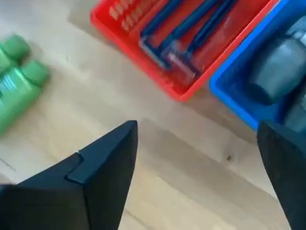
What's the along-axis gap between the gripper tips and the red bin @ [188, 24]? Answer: 6.2 inches
